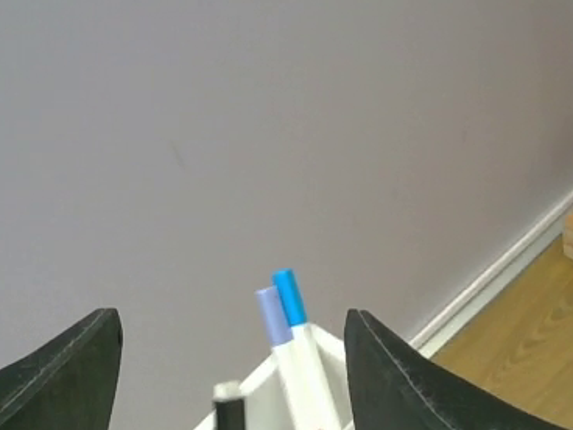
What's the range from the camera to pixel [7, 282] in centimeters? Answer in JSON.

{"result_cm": 37.4}

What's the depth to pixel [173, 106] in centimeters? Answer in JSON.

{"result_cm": 40.1}

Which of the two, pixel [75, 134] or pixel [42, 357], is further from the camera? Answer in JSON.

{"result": "pixel [75, 134]"}

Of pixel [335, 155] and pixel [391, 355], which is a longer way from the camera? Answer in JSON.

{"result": "pixel [335, 155]"}

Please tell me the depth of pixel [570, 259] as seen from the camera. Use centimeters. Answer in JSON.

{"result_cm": 64.2}

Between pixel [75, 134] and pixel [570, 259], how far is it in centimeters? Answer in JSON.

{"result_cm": 51.2}

